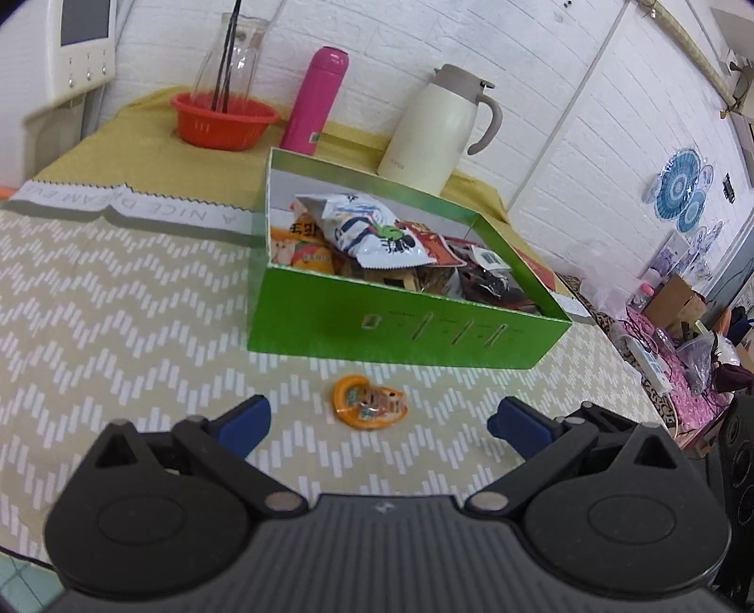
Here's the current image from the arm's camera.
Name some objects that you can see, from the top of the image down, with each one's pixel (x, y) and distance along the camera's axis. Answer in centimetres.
1. pink thermos bottle: [323, 79]; 47.2 cm
2. glass pitcher: [222, 84]; 40.1 cm
3. red plastic bowl: [246, 120]; 40.5 cm
4. orange snack packet: [288, 248]; 25.4 cm
5. cardboard box: [665, 307]; 122.1 cm
6. green box: [292, 311]; 20.1 cm
7. white power strip: [650, 367]; 74.7 cm
8. orange snack packet: [359, 404]; 20.7 cm

